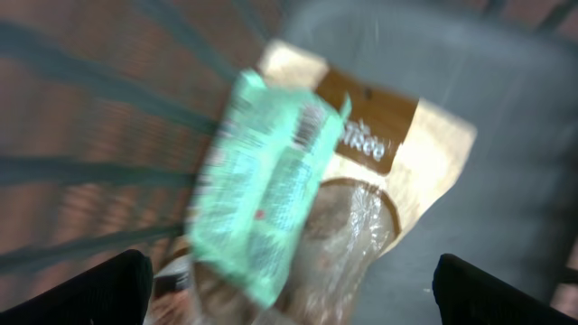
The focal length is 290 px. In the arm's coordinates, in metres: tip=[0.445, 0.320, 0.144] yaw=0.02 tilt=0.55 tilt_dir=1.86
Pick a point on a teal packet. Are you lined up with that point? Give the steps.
Teal packet: pixel (272, 149)
Going straight down, the gripper lands at: (311, 228)
Gap right in the picture ≈ -0.022 m
Gap up in the picture ≈ 0.048 m
Picture right, in the arm's axes = (cos(yaw), sin(yaw)) = (cos(0.02), sin(0.02)) = (1.000, 0.020)
Picture up, in the arm's axes = (-sin(yaw), cos(yaw)) = (-0.020, 1.000)
Move = gap right × picture right + gap up × picture up = -0.022 × (1.000, 0.020) + 0.048 × (-0.020, 1.000) = (-0.023, 0.048) m
Target = tip + move = (0.445, 0.320) + (-0.023, 0.048) = (0.422, 0.368) m
Distance to move = √((-0.023)² + 0.048²) = 0.053 m
Lined up (within 0.02 m)? 0.053 ≥ 0.02, so no
